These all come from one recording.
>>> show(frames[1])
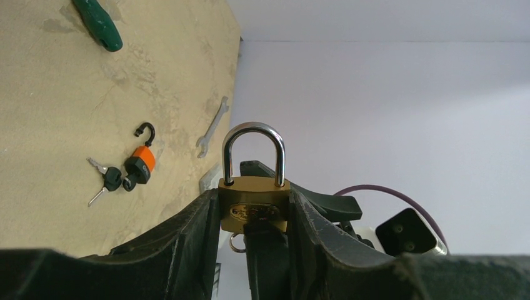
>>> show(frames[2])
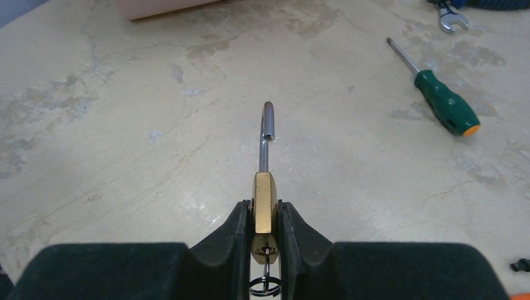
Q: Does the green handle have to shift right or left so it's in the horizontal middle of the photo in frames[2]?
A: Left.
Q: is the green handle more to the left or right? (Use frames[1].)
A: Left.
